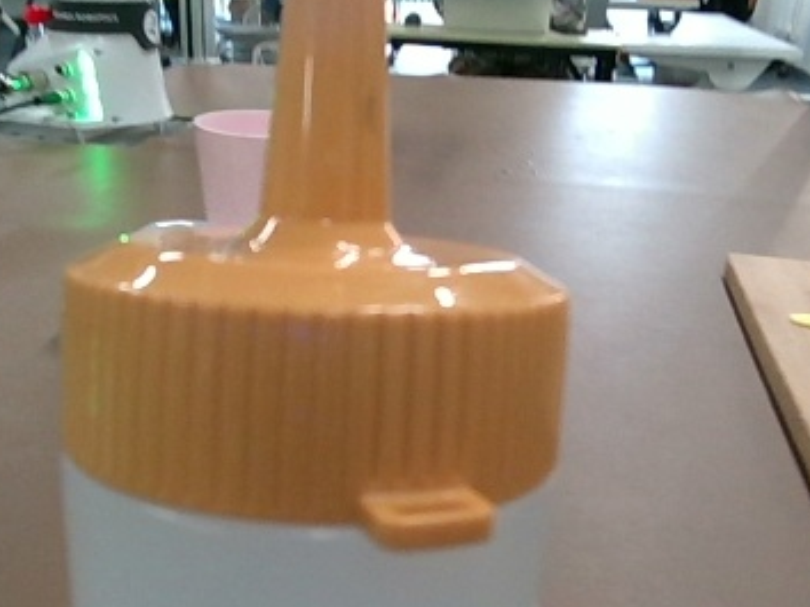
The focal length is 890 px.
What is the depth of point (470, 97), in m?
1.402
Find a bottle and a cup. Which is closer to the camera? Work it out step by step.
Bottle: pixel (314, 397), depth ≈ 6.7 cm
Cup: pixel (227, 133), depth ≈ 47.2 cm
Depths: 6.7 < 47.2
Answer: bottle
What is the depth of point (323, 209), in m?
0.084
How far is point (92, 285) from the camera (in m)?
0.074
